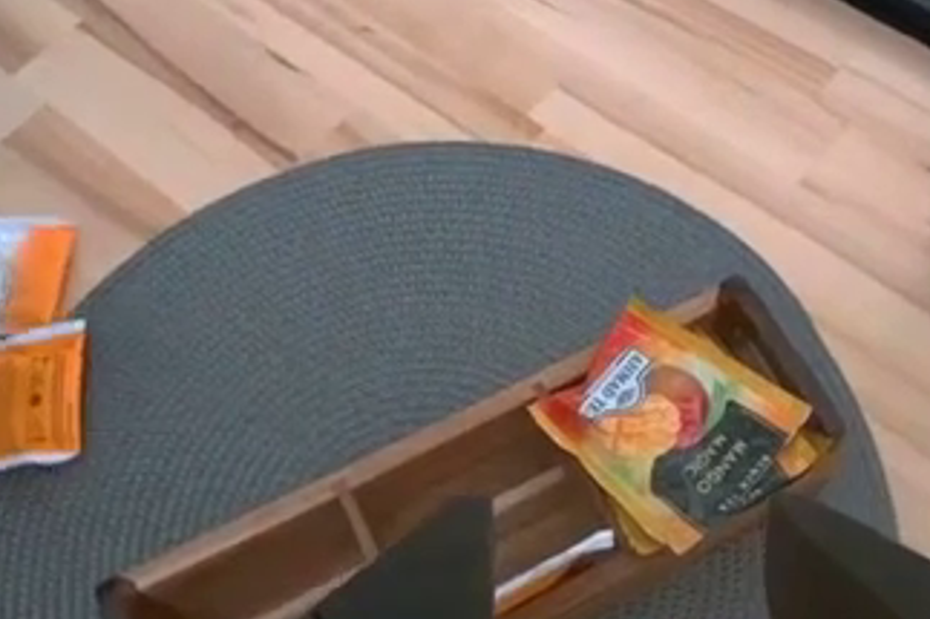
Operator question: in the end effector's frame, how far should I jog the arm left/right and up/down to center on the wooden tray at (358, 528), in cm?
7.7 centimetres left, 10.6 centimetres down.
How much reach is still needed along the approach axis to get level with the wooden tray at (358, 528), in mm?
185 millimetres.
